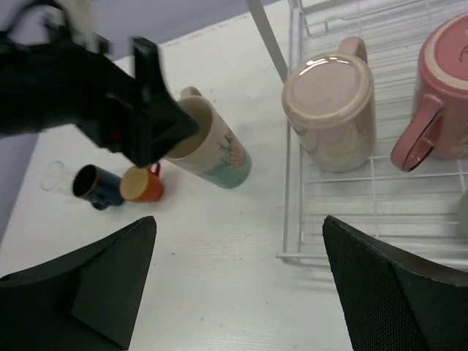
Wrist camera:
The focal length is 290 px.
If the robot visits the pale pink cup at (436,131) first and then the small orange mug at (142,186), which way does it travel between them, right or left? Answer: left
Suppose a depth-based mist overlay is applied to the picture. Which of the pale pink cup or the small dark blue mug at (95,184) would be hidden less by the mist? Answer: the pale pink cup
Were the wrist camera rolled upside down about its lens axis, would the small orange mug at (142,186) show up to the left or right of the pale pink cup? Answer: right
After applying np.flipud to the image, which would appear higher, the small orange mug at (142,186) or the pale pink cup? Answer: the small orange mug
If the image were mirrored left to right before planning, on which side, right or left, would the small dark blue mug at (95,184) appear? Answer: right
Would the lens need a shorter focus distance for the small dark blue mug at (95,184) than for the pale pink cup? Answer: no
